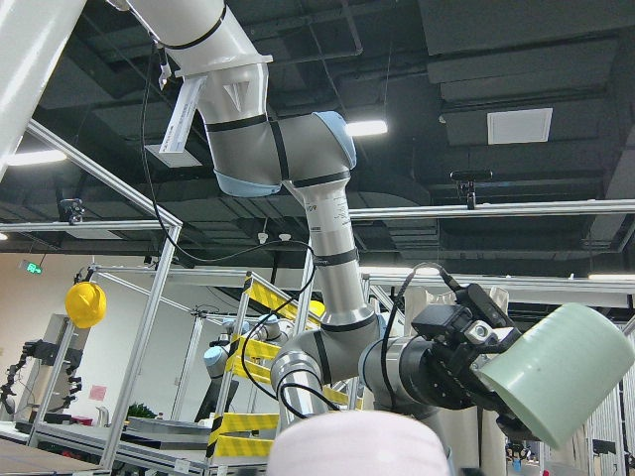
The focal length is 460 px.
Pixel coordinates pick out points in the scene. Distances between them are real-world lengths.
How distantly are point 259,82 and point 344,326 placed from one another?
0.473m

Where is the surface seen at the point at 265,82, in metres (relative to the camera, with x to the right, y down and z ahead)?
(-0.095, -0.273, 0.815)

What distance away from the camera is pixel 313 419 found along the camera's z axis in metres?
0.198

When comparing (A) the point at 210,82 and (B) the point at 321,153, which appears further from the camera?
(B) the point at 321,153

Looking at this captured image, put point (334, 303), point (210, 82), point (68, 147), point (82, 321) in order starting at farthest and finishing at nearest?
point (82, 321), point (68, 147), point (334, 303), point (210, 82)

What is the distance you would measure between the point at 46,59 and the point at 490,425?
172.3 centimetres

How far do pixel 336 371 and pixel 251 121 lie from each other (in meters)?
0.504

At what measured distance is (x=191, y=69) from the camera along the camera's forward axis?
0.739 metres

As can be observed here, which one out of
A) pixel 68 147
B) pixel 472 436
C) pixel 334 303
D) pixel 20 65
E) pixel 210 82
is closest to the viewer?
pixel 20 65

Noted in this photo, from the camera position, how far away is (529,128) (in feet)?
13.691

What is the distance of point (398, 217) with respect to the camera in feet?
4.980

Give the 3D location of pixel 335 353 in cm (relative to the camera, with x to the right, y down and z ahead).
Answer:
(3.4, 23.0, 90.1)

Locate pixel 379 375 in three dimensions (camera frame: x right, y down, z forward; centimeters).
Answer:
(9.3, 21.3, 70.5)

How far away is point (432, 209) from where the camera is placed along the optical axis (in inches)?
57.56

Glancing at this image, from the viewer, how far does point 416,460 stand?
18.2cm

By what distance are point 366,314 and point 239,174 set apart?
36.1 cm

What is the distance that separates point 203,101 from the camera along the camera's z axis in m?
0.775

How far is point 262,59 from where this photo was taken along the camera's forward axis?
2.584 feet

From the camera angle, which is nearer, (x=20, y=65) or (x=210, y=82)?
(x=20, y=65)

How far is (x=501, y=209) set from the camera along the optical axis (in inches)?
54.57

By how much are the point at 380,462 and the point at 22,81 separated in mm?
470

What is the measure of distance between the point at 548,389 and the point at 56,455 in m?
1.732

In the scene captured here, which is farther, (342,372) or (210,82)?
(342,372)
